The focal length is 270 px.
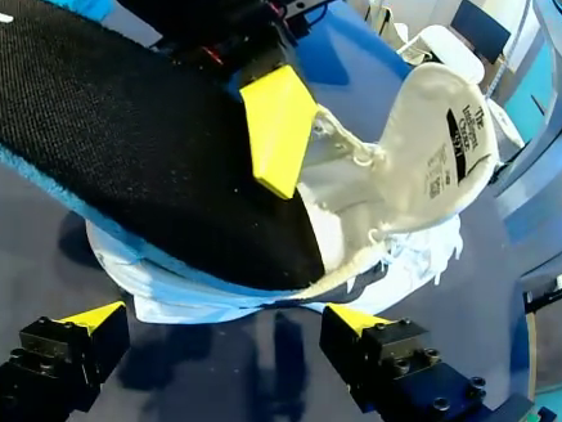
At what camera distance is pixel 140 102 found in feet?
0.185

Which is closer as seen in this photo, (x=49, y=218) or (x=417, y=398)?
(x=417, y=398)

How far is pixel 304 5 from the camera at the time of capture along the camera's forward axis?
11.3cm

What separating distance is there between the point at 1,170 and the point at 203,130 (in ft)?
0.999

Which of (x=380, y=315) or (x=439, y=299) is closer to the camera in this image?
(x=380, y=315)

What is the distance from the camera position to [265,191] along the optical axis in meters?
0.092

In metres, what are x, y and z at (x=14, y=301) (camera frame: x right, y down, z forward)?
(-0.215, 0.081, 0.134)

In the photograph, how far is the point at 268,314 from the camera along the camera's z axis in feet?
0.632

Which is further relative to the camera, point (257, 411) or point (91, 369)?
point (257, 411)

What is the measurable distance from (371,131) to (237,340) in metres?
0.281

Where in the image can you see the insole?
(76, 108)

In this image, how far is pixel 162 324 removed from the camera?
6.66 inches

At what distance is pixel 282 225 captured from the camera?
94 mm

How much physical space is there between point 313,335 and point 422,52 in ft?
6.474

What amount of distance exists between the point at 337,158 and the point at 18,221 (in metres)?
0.277

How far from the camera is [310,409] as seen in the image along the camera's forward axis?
164mm

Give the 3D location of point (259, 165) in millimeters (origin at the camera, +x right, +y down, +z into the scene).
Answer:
(-6, -14, 81)

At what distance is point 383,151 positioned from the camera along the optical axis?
0.499ft

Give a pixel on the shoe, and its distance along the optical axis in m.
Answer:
(422, 160), 0.128 m
